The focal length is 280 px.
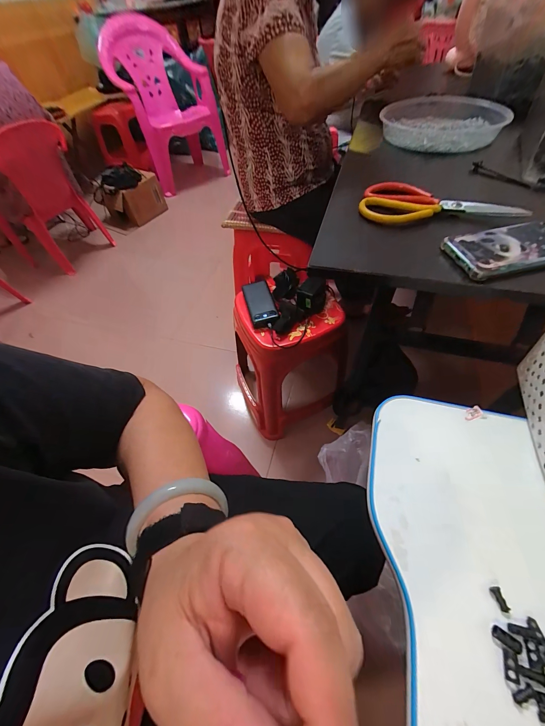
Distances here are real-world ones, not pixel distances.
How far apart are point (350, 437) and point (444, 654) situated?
54.0 centimetres

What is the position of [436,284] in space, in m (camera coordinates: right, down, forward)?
(0.196, -0.094, 0.337)

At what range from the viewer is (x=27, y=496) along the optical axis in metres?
0.177

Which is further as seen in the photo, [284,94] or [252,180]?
[252,180]

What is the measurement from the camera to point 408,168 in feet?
1.924

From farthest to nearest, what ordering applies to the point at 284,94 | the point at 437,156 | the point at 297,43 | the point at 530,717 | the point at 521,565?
the point at 284,94
the point at 297,43
the point at 437,156
the point at 521,565
the point at 530,717

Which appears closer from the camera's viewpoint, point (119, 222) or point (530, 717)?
point (530, 717)

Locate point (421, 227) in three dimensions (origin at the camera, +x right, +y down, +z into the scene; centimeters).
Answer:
(21.8, -19.8, 41.2)

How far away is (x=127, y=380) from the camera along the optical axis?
303 millimetres

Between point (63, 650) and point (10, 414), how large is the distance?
0.146 metres

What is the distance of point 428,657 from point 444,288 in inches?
13.73

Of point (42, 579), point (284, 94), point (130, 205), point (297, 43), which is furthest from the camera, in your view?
point (130, 205)

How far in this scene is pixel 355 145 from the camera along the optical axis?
622mm

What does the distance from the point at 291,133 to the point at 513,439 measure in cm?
85.4

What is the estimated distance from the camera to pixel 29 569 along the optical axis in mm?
171

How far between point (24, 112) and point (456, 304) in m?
2.410

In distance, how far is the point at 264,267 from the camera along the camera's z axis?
4.069 ft

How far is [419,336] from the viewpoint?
596 mm

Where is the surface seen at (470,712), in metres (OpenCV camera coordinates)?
(0.140, 0.248, 0.200)

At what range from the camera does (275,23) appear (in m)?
0.643

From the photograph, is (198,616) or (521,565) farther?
(521,565)

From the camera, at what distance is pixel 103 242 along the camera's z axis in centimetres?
212.5

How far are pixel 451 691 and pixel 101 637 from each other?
249 mm
